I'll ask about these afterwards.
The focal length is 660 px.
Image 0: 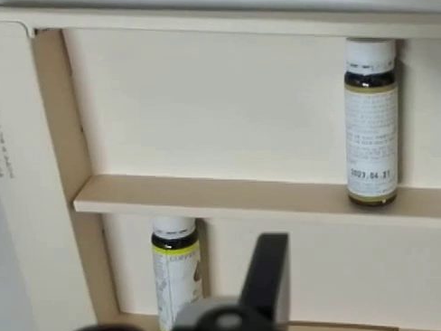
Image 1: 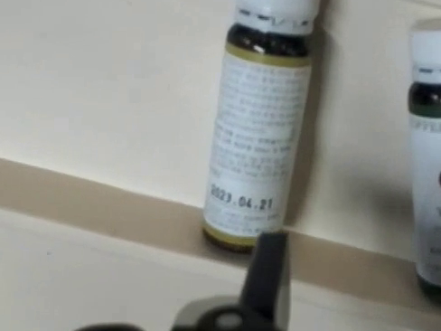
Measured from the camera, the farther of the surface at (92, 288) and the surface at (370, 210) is the surface at (92, 288).
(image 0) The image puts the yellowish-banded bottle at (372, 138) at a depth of 288 mm.
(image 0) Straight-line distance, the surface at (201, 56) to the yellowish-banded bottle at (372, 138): 89 mm.
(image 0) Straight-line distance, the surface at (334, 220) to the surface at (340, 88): 63 mm.
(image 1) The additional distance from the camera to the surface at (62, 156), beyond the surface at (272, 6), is 56 mm.
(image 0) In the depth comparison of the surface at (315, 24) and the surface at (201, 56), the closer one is the surface at (315, 24).
